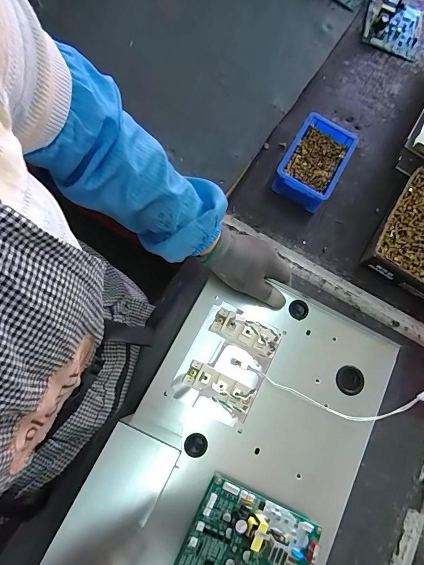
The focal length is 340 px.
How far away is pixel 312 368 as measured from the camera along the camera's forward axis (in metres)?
0.48

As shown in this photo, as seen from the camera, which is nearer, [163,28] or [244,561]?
[244,561]

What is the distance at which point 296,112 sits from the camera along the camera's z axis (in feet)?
2.30

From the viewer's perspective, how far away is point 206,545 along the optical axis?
1.234ft

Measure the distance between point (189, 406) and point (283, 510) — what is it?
0.573ft

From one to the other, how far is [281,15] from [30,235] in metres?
0.83

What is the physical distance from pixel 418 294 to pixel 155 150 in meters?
0.48

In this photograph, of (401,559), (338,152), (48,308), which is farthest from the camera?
(338,152)

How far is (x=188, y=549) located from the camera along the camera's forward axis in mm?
374

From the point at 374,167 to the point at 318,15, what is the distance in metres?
0.38

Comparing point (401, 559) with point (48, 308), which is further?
point (401, 559)

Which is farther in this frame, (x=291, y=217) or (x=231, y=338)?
(x=291, y=217)

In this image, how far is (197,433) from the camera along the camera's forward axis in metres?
0.43

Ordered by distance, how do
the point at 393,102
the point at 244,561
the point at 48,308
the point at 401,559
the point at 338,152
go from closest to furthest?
the point at 48,308 < the point at 244,561 < the point at 401,559 < the point at 338,152 < the point at 393,102

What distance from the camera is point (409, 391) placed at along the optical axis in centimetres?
53.8

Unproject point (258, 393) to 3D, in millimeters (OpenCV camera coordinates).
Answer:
(66, 155, 457)

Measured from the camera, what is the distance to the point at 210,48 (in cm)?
71.8

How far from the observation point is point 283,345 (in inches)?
18.89

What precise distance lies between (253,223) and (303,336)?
0.23 m

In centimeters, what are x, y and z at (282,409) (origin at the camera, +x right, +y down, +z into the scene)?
(9.9, 17.7, 45.3)

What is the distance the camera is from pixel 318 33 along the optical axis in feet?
2.50

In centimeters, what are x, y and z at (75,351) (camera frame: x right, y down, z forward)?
(-10.4, 5.4, 26.5)

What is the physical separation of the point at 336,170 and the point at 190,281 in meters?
0.32
